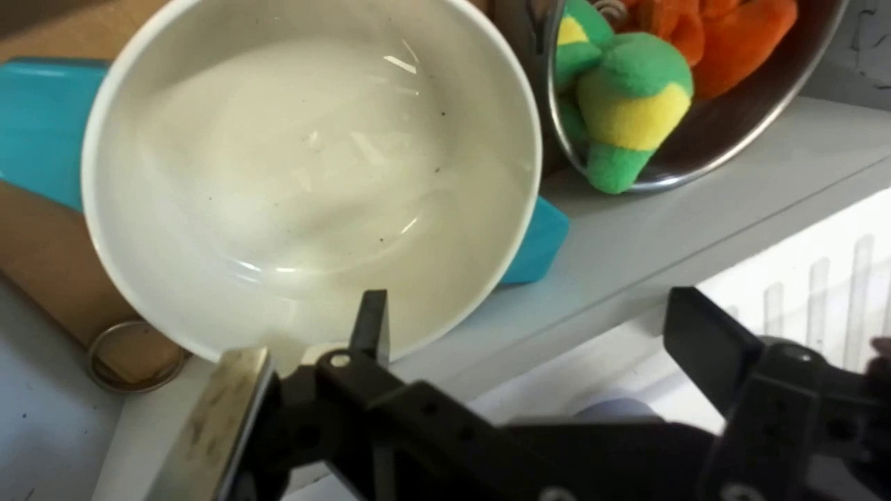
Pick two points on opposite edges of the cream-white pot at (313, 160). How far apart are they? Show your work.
Real size ≈ 12.1 cm
Opposite edges: (81, 186), (538, 186)
Size in the image = 538 − 81 = 457 px
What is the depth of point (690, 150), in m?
0.21
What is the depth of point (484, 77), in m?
0.16
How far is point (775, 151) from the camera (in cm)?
20.6
